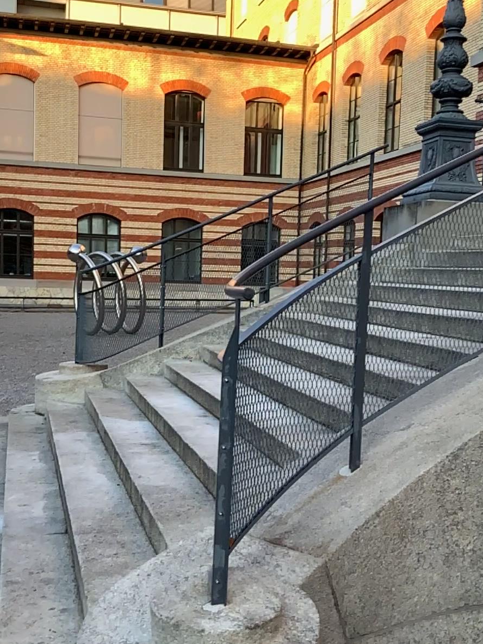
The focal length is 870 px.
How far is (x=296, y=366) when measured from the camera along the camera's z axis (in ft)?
10.0

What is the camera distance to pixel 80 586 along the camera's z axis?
11.7ft

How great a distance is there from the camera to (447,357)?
349 centimetres

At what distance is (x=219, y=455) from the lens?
7.91 ft

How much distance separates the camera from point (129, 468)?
4.67m

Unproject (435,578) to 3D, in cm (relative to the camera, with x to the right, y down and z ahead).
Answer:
(70, 93, 313)

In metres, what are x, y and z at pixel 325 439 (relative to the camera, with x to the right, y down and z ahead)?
(0.31, 0.43, 3.15)

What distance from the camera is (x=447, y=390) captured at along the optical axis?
356 cm

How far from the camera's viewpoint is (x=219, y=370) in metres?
2.67

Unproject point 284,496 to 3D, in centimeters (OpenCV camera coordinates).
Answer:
(16, 63, 312)

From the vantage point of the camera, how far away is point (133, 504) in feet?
13.6

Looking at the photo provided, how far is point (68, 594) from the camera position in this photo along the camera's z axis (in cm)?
354
